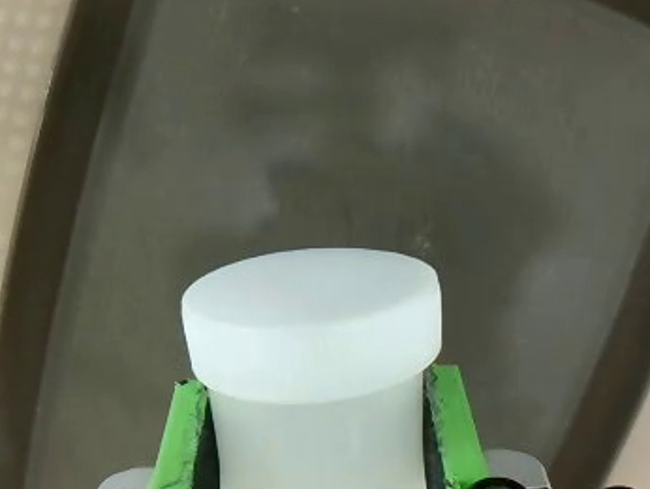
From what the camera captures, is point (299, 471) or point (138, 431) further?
point (138, 431)

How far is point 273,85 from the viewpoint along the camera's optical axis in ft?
0.937

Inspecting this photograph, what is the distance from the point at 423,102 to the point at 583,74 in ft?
0.235

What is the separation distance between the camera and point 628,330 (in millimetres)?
280

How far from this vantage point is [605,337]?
0.951 feet

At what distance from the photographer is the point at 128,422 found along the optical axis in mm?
316

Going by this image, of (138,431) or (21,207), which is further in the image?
(138,431)

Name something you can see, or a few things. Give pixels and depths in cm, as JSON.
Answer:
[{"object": "tray", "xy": [461, 115], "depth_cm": 28.1}]

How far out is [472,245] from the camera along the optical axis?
0.289 metres

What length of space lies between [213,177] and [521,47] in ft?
0.475

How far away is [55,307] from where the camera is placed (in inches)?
12.07

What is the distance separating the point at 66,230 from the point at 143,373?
7.6 centimetres

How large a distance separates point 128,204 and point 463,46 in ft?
0.533

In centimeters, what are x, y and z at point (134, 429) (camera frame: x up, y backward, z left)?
(-9.1, -31.7, 9.3)

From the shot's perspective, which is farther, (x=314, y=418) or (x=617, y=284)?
(x=617, y=284)

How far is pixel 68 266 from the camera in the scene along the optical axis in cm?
30.4

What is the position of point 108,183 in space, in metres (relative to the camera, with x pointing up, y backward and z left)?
(0.028, -0.297, 0.098)

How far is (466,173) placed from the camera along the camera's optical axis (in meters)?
0.285
